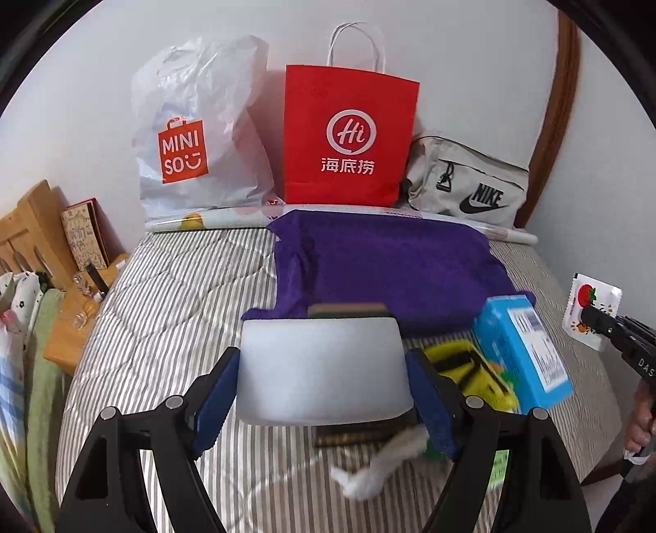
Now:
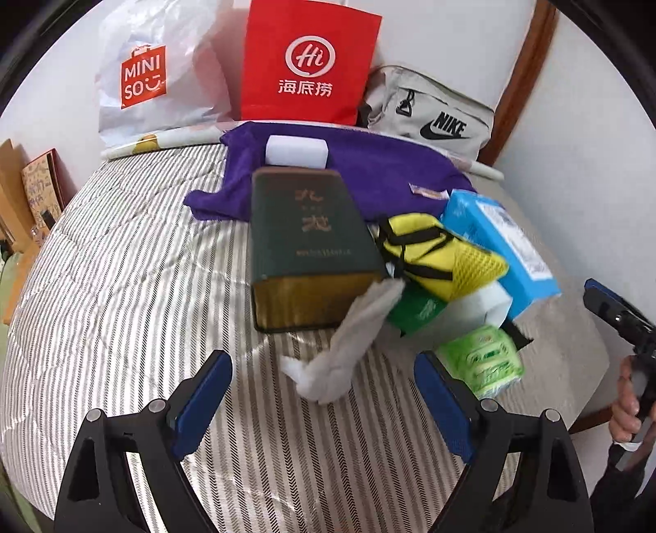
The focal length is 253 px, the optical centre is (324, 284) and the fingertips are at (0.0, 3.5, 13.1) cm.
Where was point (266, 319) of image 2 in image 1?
[321, 438]
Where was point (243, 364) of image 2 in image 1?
[302, 470]
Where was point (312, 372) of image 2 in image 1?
[355, 480]
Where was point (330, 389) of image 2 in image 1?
[367, 491]
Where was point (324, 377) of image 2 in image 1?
[364, 484]
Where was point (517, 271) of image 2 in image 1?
[533, 384]
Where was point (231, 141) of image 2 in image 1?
[279, 234]
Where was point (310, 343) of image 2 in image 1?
[354, 455]
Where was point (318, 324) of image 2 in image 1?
[361, 440]
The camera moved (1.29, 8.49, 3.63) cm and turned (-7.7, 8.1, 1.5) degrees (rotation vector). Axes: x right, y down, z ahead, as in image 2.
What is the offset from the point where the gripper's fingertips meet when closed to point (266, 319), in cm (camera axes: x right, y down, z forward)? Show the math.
In image 1: (321, 438)
Lens distortion: too large to triangulate
Depth ≈ 15.5 cm
Right of the camera = (x - centre x) * depth / focal length = (266 - 324) * 15.5 / 253 = -3.6 cm
Down from the camera = (y - centre y) * depth / focal length = (319 - 284) * 15.5 / 253 = 2.1 cm
From the fingertips = (right, down, depth) - fingertips = (-3.6, 2.1, 15.5) - (0.0, 3.5, 13.1) = (-3.6, -1.4, 2.4) cm
Would closing now pinch that exact spot? no
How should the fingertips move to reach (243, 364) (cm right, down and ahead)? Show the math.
In image 1: (302, 470)
Lens distortion: too large to triangulate
Depth ≈ 15.4 cm
Right of the camera ≈ -5.3 cm
Down from the camera ≈ 5.2 cm
From the fingertips = (right, down, depth) - fingertips = (-5.3, 5.2, 15.4) - (0.0, 3.5, 13.1) = (-5.3, 1.7, 2.3) cm
Would closing now pinch that exact spot? no
